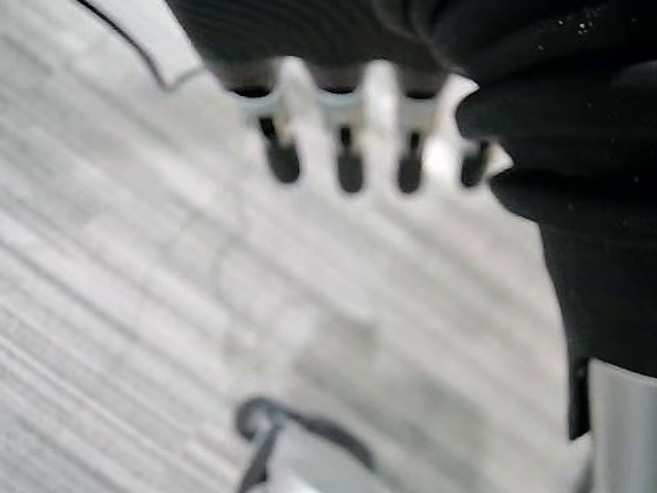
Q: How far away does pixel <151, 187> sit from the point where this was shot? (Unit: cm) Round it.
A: 55
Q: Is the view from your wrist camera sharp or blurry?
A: The view is blurry.
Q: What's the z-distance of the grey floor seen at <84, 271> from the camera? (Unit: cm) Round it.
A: 51
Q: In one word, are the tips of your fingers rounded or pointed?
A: Rounded
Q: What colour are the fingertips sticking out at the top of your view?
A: Black or dark grey
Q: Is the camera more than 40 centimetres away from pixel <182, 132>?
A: Yes
